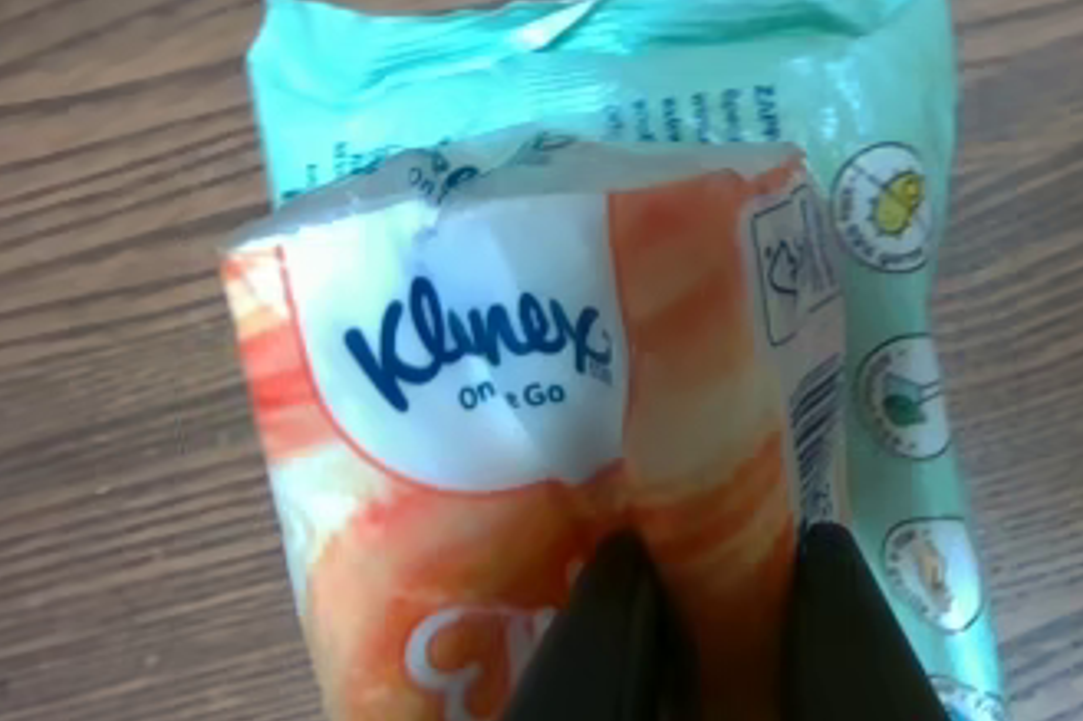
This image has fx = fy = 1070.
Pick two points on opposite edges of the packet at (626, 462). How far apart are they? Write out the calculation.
Physical size ≈ 4.8 cm
Endpoints: (271, 462), (831, 462)
Apparent size = 831 − 271 = 560 px
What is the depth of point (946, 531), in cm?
10.7
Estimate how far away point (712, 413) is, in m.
0.08
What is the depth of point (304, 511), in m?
0.09
